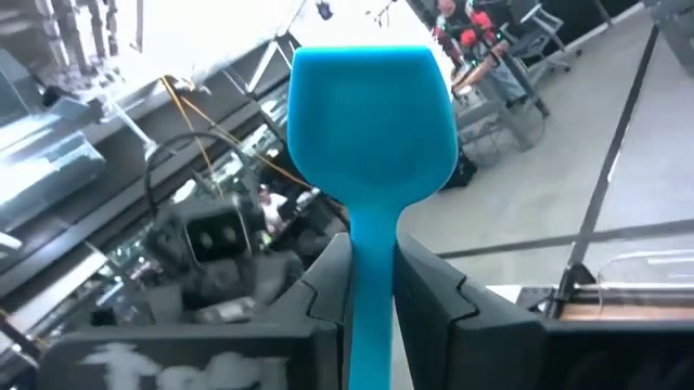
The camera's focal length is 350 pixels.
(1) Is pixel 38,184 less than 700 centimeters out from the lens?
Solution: yes
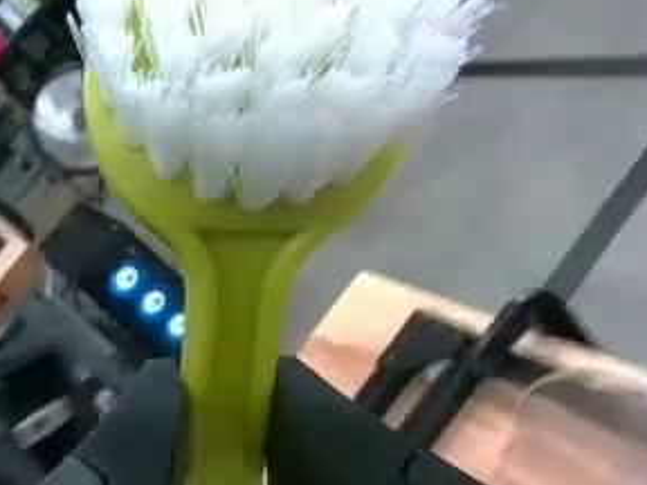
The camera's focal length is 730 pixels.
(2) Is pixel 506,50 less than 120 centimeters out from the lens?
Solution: no
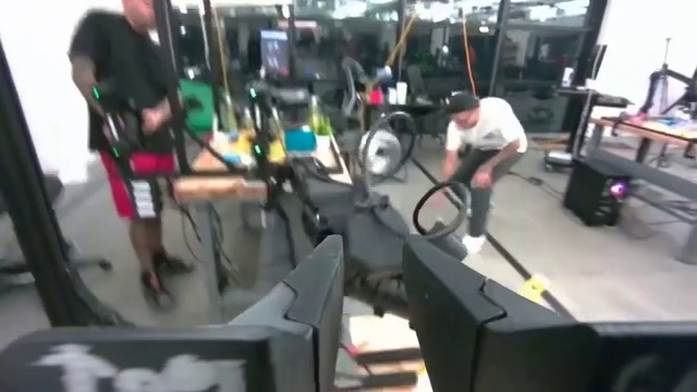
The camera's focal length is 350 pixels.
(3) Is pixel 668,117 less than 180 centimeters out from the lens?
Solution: no
